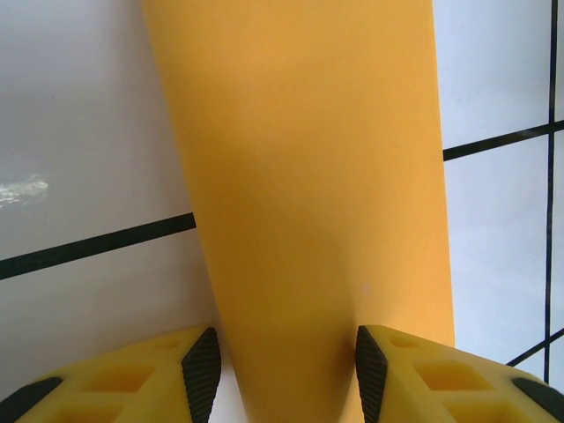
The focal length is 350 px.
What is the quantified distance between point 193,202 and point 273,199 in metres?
0.020

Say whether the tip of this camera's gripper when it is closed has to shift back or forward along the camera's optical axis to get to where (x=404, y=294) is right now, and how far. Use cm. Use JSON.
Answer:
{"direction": "forward", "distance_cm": 2.3}

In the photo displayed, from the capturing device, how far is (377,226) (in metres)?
0.107

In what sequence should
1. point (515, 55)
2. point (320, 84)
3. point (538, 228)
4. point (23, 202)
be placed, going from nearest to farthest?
1. point (23, 202)
2. point (320, 84)
3. point (515, 55)
4. point (538, 228)

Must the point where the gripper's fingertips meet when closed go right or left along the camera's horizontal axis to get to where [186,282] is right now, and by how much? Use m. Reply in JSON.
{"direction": "left", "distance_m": 0.025}

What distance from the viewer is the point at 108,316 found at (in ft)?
0.265

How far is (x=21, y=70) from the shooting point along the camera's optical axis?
67 millimetres

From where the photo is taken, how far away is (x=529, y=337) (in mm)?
157

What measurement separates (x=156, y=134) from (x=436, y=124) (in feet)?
0.285

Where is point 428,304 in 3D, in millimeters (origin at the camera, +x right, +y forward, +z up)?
(53, 124, -32)

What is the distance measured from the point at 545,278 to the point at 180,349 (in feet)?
0.531

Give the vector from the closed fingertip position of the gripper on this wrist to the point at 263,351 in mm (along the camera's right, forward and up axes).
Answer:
(-6, 0, -3)

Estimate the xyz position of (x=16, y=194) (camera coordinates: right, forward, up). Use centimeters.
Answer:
(-5.3, 7.0, 0.4)

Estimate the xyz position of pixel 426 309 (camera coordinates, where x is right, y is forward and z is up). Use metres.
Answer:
(0.052, 0.124, -0.034)

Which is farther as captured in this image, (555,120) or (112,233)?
(555,120)

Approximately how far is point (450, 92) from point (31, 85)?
11.6 cm

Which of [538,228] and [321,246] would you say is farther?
[538,228]

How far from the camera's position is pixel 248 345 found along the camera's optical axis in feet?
0.306

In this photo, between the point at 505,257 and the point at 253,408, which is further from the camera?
the point at 505,257

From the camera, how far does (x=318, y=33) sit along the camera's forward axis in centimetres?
8.9

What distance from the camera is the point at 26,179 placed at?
70 millimetres

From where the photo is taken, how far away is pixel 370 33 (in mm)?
96

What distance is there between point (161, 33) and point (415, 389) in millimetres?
86

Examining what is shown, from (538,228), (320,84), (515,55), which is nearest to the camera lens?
(320,84)

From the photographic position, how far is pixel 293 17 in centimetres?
8.5

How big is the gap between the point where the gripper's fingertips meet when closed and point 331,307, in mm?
17
